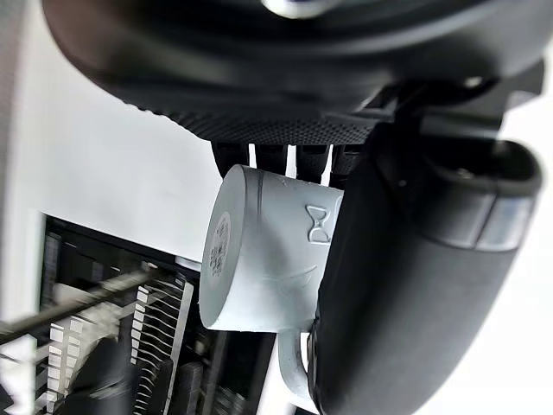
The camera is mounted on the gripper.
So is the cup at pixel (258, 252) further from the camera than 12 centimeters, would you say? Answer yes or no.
no

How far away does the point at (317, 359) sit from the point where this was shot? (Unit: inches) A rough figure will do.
3 inches from the camera.

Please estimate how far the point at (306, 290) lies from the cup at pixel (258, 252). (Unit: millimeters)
Roughly 23 millimeters.

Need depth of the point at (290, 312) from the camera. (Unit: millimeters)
Estimated at 93 millimeters.

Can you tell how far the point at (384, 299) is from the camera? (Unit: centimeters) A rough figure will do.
Maybe 5 centimeters.

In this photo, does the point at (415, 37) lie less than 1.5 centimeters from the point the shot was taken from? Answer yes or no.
no

